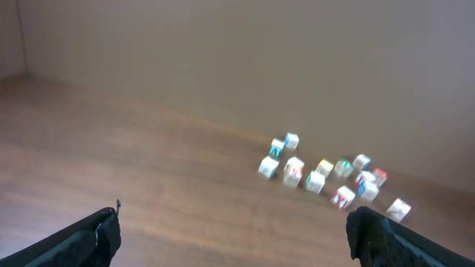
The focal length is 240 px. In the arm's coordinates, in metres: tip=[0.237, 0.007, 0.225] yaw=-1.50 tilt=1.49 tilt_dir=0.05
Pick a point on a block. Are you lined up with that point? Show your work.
Block: pixel (268, 167)
Spot straight below the gripper: below the picture
Gap right in the picture: about 0.132 m
Gap up in the picture: about 0.348 m
Picture right, in the arm's axes = (cos(yaw), sin(yaw)) = (cos(-1.50), sin(-1.50)) = (0.071, -0.997)
Picture up, in the arm's axes = (-sin(yaw), cos(yaw)) = (0.997, 0.071)
Move = gap right * picture right + gap up * picture up = 0.132 * (0.071, -0.997) + 0.348 * (0.997, 0.071) = (0.356, -0.107) m
Goal = tip + move = (0.237, 0.007) + (0.356, -0.107) = (0.593, -0.100) m
Length of the move = sqrt(0.356^2 + (-0.107)^2) = 0.372 m
Lined up (within 0.02 m)? 0.372 >= 0.02, so no
